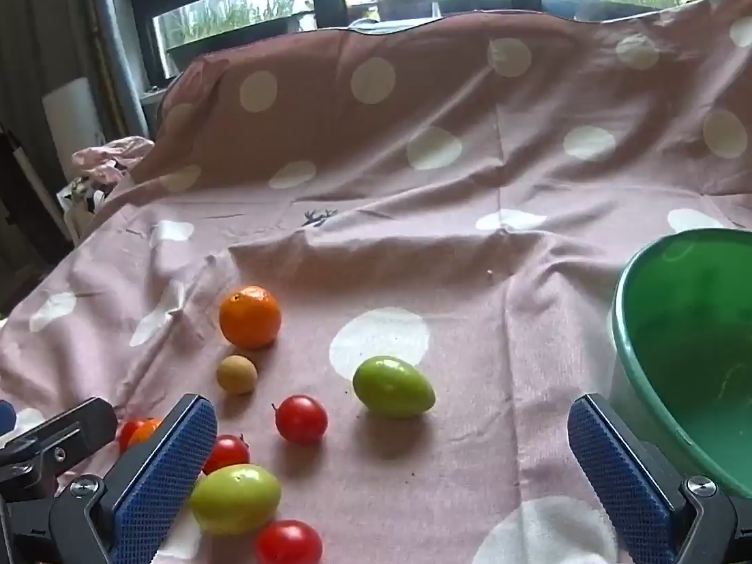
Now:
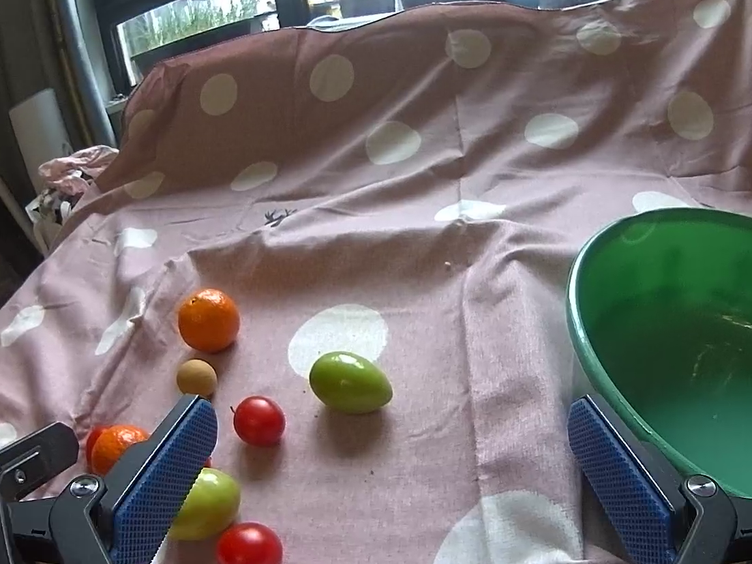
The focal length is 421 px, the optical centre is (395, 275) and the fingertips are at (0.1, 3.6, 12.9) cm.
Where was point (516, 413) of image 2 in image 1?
[557, 421]
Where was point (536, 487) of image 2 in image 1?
[575, 493]
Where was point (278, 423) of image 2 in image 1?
[321, 423]
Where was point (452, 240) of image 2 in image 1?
[494, 249]
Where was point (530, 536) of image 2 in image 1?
[567, 540]
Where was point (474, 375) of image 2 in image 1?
[517, 383]
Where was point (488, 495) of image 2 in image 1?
[528, 499]
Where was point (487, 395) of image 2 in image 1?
[529, 403]
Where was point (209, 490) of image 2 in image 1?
[251, 486]
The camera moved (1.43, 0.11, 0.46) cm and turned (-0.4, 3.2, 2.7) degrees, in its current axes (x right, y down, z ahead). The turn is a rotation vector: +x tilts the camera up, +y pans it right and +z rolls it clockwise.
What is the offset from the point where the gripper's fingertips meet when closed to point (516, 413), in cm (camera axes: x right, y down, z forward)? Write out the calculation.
Same point in image 1: (557, 421)
Lens distortion: too large to triangulate
Depth ≈ 18.3 cm
Right of the camera ≈ 5.6 cm
Down from the camera ≈ 6.4 cm
From the fingertips = (right, down, depth) - fingertips = (5.6, 6.4, 18.3) - (0.1, 3.6, 12.9) = (5.5, 2.8, 5.4) cm
Would closing now pinch that exact spot? no
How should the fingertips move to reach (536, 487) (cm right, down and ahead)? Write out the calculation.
Same point in image 1: (575, 493)
Lens distortion: too large to triangulate
Depth ≈ 14.8 cm
Right of the camera ≈ 5.7 cm
Down from the camera ≈ 8.6 cm
From the fingertips = (right, down, depth) - fingertips = (5.7, 8.6, 14.8) - (0.1, 3.6, 12.9) = (5.6, 5.0, 1.9) cm
Would closing now pinch that exact spot? no
